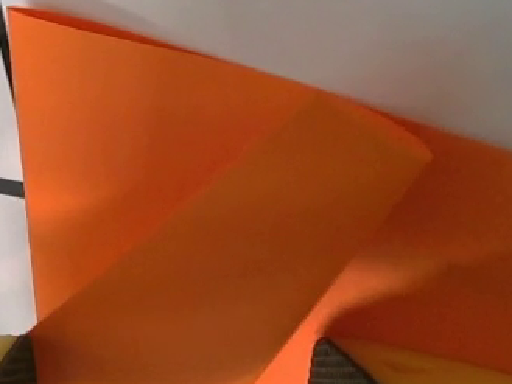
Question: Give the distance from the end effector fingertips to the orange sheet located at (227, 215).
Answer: 1.2 inches

